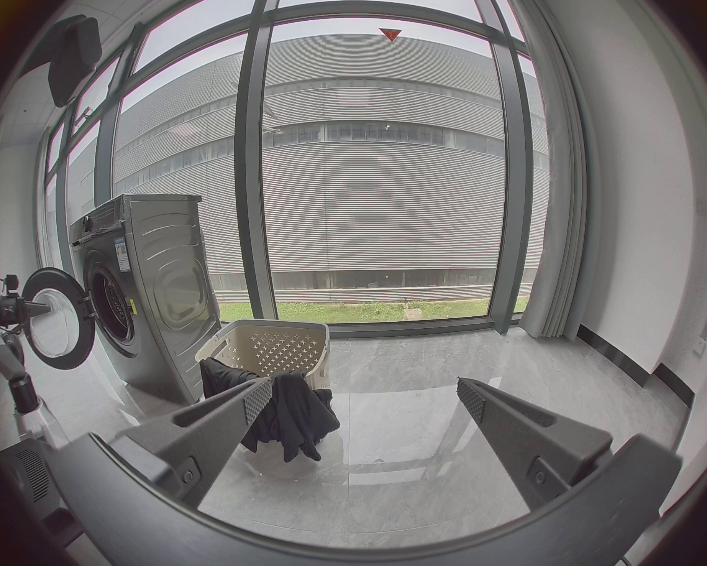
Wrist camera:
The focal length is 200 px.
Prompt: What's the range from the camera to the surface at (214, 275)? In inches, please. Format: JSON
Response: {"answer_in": 43.4}

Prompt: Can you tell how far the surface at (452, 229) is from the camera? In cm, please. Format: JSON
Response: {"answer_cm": 102.9}

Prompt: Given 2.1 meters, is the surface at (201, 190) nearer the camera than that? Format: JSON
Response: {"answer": true}

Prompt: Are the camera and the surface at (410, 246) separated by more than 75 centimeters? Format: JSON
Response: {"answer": true}

